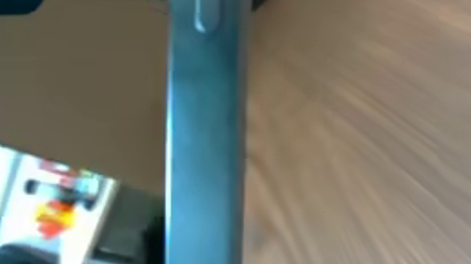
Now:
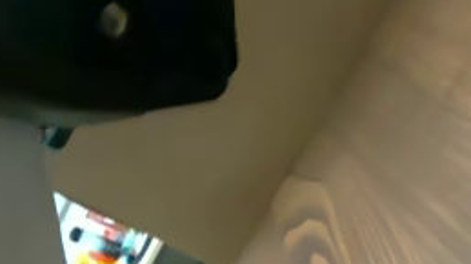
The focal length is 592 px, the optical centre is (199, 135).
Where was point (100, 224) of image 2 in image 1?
[54, 173]
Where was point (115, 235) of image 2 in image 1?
[70, 182]
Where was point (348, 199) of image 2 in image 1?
[272, 105]
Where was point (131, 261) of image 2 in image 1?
[89, 205]
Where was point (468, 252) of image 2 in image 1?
[380, 135]
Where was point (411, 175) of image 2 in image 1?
[327, 70]
